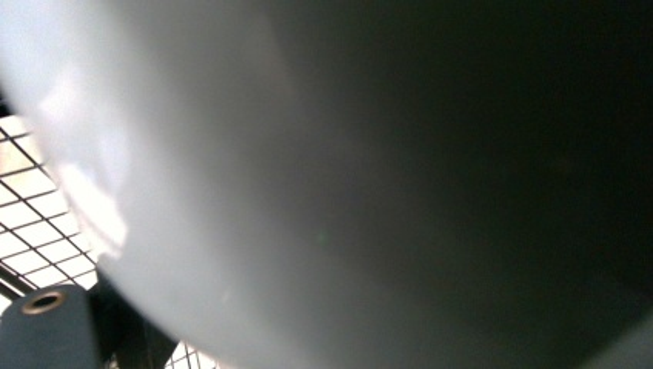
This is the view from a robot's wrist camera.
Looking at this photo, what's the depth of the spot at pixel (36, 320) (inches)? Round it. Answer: Roughly 2 inches.
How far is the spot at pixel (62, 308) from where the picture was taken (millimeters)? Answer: About 60 millimeters.
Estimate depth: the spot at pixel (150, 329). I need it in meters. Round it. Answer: It's roughly 0.07 meters from the lens.
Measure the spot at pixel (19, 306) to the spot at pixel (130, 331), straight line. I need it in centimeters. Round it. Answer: Around 2 centimeters.
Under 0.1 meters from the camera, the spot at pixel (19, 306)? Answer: Yes
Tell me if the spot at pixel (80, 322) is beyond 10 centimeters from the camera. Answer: No
